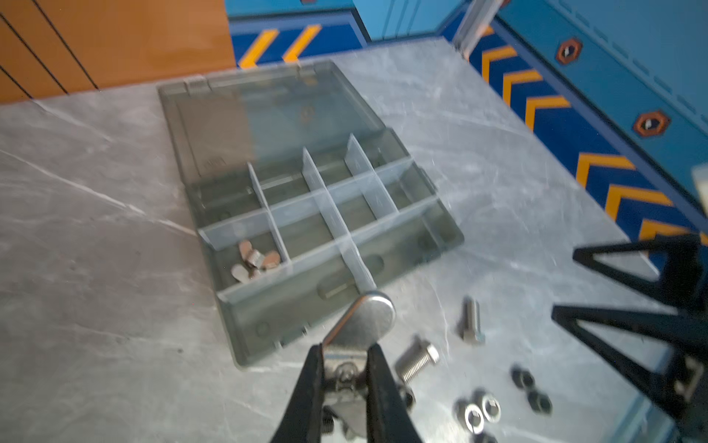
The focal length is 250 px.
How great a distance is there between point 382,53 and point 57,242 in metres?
0.61

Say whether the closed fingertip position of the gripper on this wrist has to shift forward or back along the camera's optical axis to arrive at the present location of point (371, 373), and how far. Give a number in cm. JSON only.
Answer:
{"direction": "back", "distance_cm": 1.9}

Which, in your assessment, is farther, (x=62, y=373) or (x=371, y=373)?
(x=62, y=373)

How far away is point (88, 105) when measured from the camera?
1.157 feet

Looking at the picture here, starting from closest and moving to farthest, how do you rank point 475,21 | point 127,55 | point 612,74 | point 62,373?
point 62,373, point 127,55, point 612,74, point 475,21

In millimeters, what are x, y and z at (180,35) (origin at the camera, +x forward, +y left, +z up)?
(368, 244, 251)

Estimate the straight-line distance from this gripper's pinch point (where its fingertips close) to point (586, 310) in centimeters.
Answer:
20.7

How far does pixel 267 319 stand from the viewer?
28.3 centimetres

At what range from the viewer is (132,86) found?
38.2 centimetres

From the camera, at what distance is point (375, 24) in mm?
516

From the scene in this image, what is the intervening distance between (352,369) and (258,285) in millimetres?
210

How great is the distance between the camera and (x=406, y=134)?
18.14 inches

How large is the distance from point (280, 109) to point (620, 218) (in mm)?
718

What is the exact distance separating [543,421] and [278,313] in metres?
0.34

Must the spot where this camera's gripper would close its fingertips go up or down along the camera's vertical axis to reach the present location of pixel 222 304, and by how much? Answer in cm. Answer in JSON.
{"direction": "down", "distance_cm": 2.8}

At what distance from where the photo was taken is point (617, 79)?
46.7cm

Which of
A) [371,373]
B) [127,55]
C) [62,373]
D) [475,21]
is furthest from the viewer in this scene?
[475,21]

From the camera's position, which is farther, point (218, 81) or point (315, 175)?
point (218, 81)

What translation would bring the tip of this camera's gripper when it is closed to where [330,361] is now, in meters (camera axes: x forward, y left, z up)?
(-0.012, 0.004, 0.006)

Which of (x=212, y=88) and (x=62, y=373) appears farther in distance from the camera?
(x=212, y=88)

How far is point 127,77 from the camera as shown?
0.38 metres

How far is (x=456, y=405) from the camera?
288 millimetres

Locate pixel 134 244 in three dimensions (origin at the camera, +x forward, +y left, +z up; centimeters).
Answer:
(28.9, 24.5, -3.0)

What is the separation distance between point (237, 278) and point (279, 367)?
102 millimetres

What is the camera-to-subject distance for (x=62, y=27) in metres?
0.30

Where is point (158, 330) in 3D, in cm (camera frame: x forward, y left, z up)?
(26.0, 19.6, -11.1)

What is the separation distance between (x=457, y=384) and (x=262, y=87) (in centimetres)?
50.6
